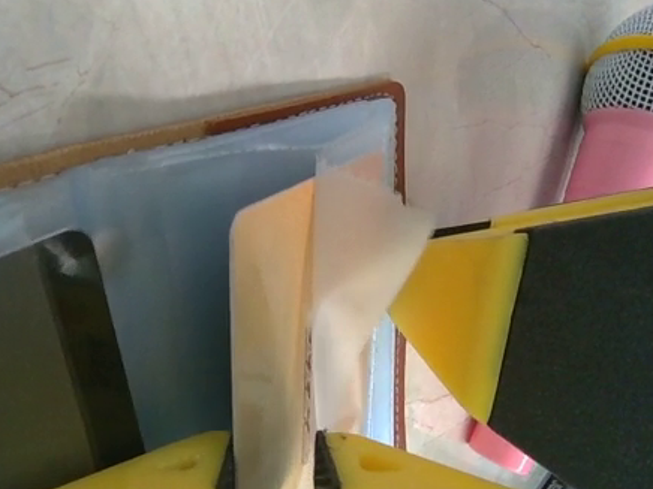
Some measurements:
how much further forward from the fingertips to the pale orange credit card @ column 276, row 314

Roughly 0.5 in.

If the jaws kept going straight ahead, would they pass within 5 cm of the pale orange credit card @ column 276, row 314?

Yes.

